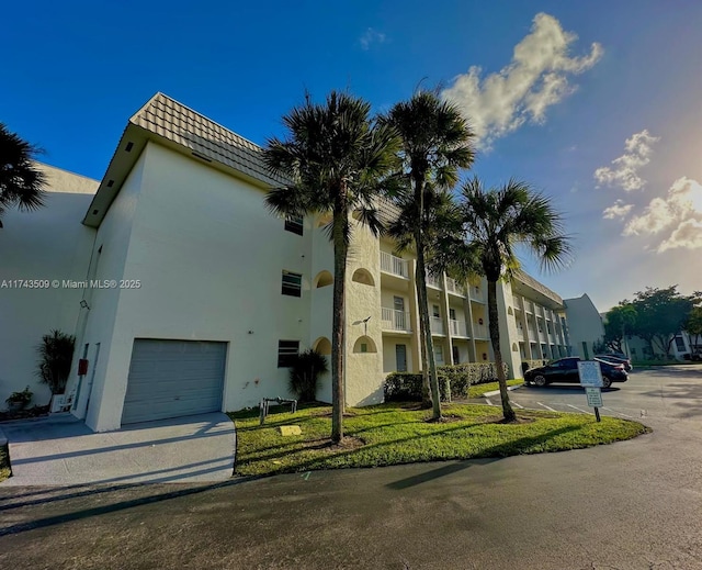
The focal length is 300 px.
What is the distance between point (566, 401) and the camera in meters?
13.1

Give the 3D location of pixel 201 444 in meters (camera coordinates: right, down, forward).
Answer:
(-3.68, 3.91, 7.36)

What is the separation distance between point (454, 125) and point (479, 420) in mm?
9924

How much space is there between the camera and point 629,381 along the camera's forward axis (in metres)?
19.0

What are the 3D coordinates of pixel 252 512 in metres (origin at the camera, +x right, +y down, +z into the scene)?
(-1.34, 3.10, 4.08)

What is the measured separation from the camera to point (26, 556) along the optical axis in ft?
10.5

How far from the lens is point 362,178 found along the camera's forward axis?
8773 mm

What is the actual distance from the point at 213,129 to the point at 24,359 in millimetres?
12481

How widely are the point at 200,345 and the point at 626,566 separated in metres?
11.6

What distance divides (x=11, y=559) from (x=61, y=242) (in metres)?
16.3

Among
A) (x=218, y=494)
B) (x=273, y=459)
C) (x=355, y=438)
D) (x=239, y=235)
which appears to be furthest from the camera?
(x=239, y=235)

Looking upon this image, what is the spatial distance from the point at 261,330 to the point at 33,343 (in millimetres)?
9883

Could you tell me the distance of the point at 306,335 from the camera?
14.1 meters

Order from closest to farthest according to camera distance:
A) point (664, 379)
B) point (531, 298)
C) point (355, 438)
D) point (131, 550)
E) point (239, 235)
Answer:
point (131, 550)
point (355, 438)
point (239, 235)
point (664, 379)
point (531, 298)

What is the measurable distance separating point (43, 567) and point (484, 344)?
2707 centimetres

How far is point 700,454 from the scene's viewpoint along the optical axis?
6.02 m

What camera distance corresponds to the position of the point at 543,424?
8.65 meters

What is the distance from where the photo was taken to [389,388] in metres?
14.0

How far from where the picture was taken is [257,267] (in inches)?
513

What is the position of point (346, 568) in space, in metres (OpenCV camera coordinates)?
(-0.05, 2.79, 2.95)

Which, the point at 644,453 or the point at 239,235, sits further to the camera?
the point at 239,235

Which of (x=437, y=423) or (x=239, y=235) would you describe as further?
(x=239, y=235)

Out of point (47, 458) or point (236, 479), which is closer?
point (236, 479)
